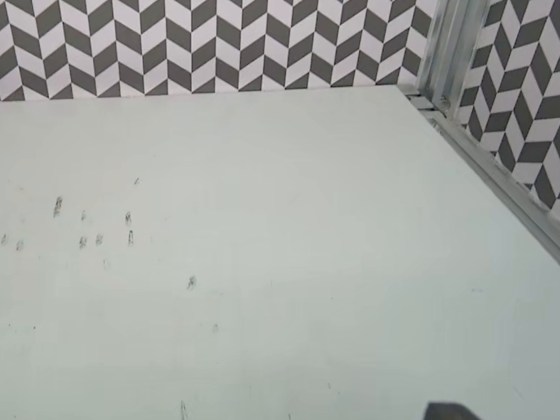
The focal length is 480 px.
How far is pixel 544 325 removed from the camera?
31.0cm

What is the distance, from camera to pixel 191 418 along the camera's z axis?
0.22m

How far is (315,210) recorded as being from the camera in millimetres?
342

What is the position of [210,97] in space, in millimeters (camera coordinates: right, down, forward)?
(-68, -103, 454)

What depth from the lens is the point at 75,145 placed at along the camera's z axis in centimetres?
35.9

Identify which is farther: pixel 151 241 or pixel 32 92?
pixel 32 92

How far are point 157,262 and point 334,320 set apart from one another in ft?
0.33

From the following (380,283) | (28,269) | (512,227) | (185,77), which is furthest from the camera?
(185,77)

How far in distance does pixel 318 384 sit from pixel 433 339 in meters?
0.07

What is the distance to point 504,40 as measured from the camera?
472 millimetres

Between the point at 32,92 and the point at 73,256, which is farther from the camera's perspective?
the point at 32,92

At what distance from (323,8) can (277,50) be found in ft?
0.18

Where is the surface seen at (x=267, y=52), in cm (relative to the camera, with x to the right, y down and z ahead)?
(-1.4, -14.4, 46.7)

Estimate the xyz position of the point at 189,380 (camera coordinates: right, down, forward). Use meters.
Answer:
(-0.045, 0.074, 0.231)

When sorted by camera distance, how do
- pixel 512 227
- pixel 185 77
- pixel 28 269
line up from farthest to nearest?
pixel 185 77
pixel 512 227
pixel 28 269

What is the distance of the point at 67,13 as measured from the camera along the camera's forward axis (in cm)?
38.9

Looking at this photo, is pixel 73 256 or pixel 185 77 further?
pixel 185 77

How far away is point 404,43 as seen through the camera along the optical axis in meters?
0.50

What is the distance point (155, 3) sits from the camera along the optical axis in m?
0.41

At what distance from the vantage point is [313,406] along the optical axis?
23.6 cm

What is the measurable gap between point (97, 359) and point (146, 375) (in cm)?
2.5

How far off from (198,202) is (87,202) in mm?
77

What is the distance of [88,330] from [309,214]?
0.16 m
